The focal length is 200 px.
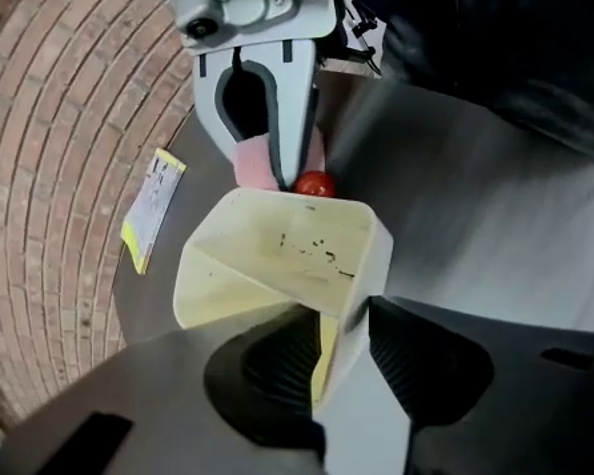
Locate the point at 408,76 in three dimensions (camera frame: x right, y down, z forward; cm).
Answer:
(12.8, -19.4, 16.8)

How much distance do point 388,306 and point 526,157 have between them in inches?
7.45

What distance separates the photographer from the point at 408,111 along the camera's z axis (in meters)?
0.17

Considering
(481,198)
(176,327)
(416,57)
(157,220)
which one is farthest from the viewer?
(157,220)

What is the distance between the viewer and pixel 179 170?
0.40 meters

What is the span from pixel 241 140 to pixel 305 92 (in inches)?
2.22

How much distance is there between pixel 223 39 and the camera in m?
0.09

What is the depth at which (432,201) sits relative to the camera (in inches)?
5.82

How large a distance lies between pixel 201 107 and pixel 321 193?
108 mm

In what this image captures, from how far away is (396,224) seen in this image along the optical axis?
0.17 meters

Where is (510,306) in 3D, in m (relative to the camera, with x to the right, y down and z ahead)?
(0.163, 0.066, 0.105)

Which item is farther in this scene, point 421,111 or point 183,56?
point 183,56

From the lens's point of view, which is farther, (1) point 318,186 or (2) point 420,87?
(2) point 420,87

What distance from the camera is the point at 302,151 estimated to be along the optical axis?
129 mm

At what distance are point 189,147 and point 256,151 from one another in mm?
389

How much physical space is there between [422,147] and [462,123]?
51 millimetres

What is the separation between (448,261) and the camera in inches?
5.42

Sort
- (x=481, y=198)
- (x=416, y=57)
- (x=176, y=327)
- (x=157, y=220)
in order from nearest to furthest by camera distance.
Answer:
(x=481, y=198)
(x=416, y=57)
(x=176, y=327)
(x=157, y=220)

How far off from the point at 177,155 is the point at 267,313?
19.96 inches

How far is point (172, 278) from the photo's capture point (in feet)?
1.18

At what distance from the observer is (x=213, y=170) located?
336 mm

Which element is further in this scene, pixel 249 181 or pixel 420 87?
pixel 420 87

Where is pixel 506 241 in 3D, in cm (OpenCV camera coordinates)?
(16.6, 1.2, 11.0)
